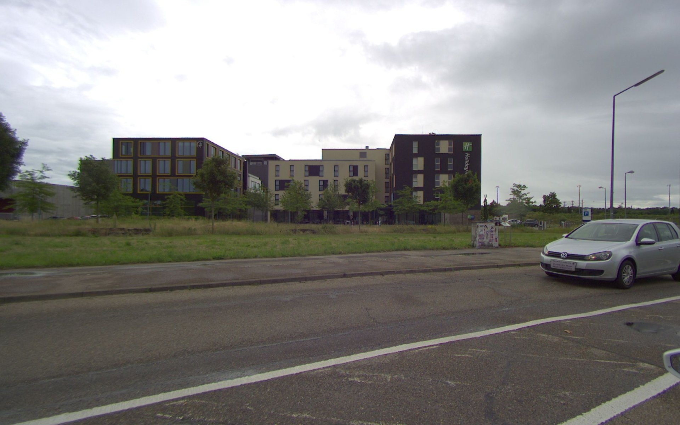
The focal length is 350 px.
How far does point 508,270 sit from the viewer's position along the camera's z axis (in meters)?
8.83

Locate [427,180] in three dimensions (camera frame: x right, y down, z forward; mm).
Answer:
(15612, -6111, 64111)

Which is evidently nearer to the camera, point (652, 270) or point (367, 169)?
point (652, 270)

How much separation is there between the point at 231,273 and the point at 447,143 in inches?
2582

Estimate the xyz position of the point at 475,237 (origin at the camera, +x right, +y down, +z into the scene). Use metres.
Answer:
(5.86, 0.95, 15.35)

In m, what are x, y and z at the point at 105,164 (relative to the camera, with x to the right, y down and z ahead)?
(-22.47, -4.64, 32.99)

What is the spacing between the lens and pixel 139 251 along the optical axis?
34.3 ft

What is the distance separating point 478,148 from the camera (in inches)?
2508

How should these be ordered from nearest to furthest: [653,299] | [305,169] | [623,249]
[653,299] → [623,249] → [305,169]

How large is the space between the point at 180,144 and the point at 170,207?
13.9 meters

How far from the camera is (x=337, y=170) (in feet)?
245

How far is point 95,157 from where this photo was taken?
109 ft

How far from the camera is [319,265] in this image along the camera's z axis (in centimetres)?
860

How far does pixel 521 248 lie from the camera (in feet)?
43.5

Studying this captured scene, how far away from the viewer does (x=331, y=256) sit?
1033 centimetres

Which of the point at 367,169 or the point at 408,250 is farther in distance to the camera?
the point at 367,169

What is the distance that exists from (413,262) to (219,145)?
72.9 meters

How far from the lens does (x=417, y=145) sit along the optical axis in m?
64.3

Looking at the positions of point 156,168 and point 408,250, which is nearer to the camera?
point 408,250

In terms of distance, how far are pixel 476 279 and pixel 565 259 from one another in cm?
291

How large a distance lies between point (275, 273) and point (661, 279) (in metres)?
8.70

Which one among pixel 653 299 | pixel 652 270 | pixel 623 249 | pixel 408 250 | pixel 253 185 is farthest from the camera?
pixel 253 185

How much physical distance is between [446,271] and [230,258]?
5858mm
